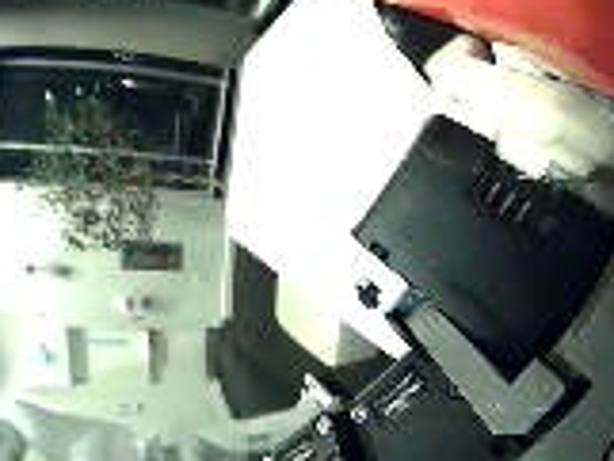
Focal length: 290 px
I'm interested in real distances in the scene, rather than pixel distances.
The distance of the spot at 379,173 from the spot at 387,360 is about 1.12 m.
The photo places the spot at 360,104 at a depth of 0.58 m.
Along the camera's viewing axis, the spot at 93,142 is 1.82 m out.
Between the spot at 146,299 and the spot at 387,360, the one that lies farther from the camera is the spot at 146,299.
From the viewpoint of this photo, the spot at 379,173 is 0.53 m away.
